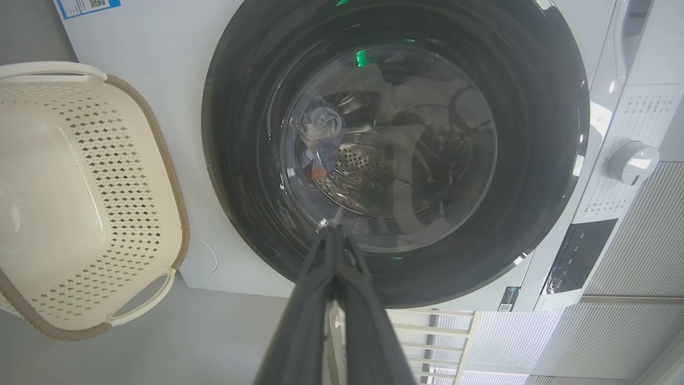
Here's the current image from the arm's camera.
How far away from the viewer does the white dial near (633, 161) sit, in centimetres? 27.3 centimetres
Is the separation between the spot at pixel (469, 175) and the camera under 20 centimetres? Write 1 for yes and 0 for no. 0
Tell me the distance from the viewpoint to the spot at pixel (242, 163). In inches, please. 13.8 inches
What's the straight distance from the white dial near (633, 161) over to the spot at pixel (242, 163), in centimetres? 46.5 centimetres
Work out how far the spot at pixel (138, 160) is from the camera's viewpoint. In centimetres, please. 38.0 centimetres
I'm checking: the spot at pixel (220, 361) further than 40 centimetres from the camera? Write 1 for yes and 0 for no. 1
